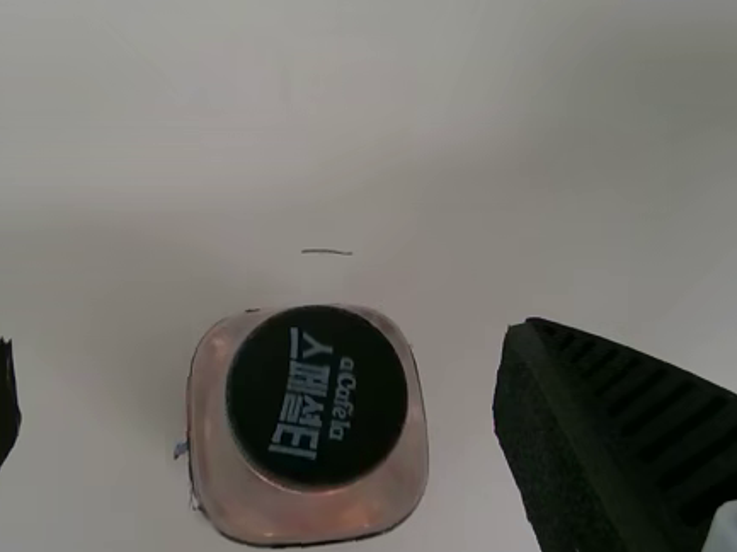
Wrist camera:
If you stretched a string from the spot at pixel column 12, row 246 straight to the spot at pixel column 63, row 130, how long would it be? Roughly is fine. approx. 7 centimetres
Work out how far the spot at pixel column 234, row 292 is from the camera's viewpoint. Roughly is fine. approx. 31 centimetres
How far back from the lens is the spot at pixel column 320, row 4? Roughly is fine. approx. 37 centimetres
Where along the depth axis is the spot at pixel column 540, row 67, counting from the camera? Roughly is fine. approx. 37 centimetres
Distance of the spot at pixel column 63, row 130 from the lens? Roughly is fine. approx. 32 centimetres
Please tell me the depth of the spot at pixel column 450, row 324 as seen from the camera. Roughly is fine. approx. 32 centimetres
The spot at pixel column 659, row 235 or the spot at pixel column 12, row 246, farther from camera? the spot at pixel column 659, row 235
Please give distance of the spot at pixel column 450, row 324 from the spot at pixel column 320, row 4. Roughly is fine. approx. 19 centimetres
